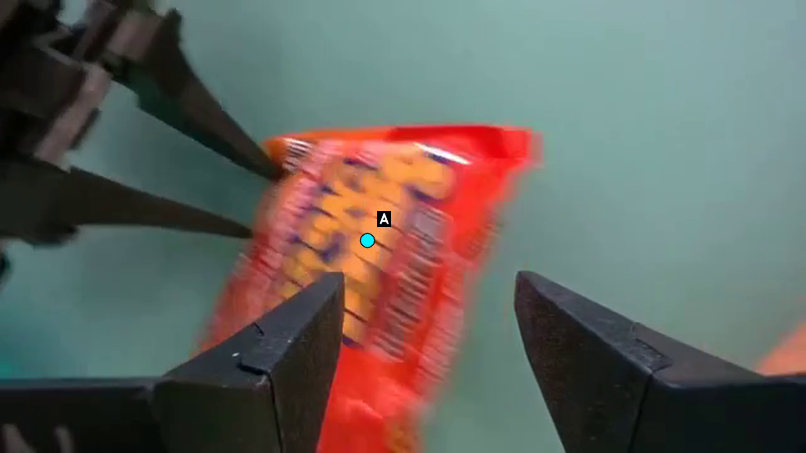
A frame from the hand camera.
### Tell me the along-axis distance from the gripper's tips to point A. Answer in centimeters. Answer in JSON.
{"answer_cm": 3.8}

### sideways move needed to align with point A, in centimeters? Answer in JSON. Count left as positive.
{"left_cm": 2.3}

